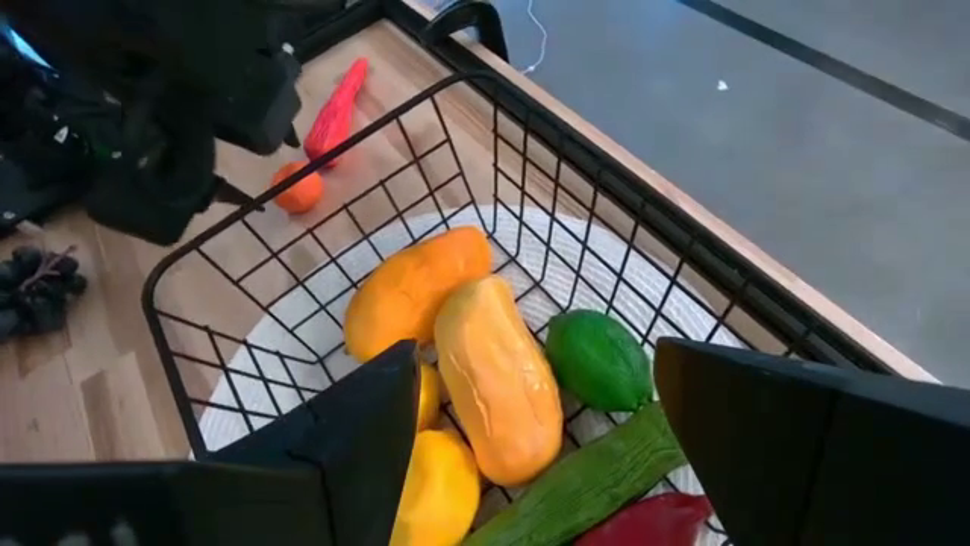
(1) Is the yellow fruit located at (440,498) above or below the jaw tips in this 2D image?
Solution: below
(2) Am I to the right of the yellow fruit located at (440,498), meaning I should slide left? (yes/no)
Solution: yes
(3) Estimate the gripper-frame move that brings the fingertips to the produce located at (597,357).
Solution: 0.046 meters right, 0.082 meters down, 0.142 meters forward
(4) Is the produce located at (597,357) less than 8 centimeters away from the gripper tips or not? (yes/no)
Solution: no
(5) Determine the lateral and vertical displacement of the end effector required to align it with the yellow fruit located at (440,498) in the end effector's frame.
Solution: 0.038 meters left, 0.135 meters down
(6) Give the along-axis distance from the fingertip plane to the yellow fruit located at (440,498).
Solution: 0.094 meters
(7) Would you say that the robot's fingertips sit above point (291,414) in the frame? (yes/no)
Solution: yes
